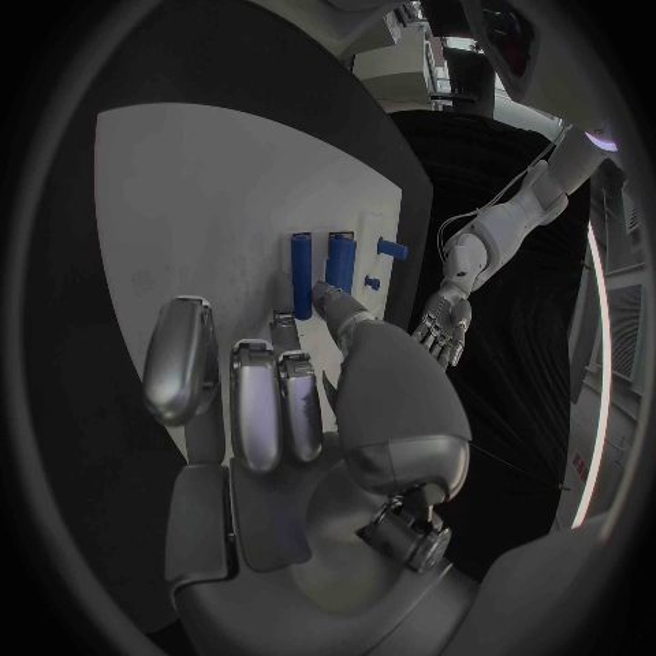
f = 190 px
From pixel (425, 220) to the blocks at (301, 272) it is 59 cm.
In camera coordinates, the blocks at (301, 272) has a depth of 13 cm.
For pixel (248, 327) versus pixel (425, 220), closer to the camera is pixel (248, 327).
